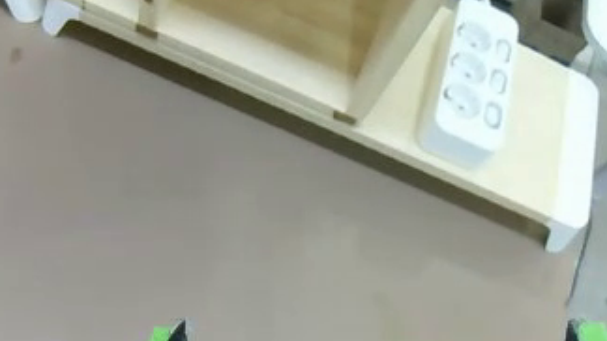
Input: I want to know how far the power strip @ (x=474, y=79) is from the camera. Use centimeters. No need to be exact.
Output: 63 cm.
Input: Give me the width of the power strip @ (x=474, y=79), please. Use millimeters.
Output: 76 mm.
